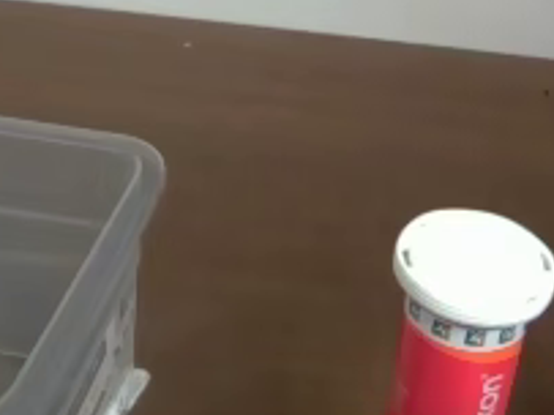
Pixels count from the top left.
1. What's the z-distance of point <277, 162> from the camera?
Maybe 47.5 cm.
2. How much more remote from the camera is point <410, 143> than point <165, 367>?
It's 15.4 cm deeper.
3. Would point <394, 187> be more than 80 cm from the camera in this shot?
no
